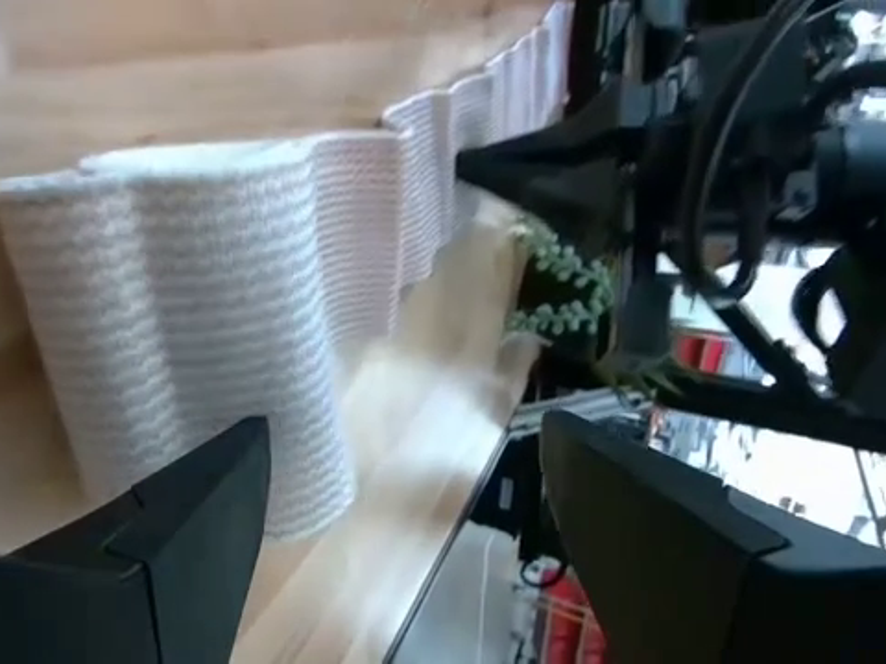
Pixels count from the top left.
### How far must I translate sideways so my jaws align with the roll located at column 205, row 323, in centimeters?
4 centimeters to the left

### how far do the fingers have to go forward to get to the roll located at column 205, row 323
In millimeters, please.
8 millimeters

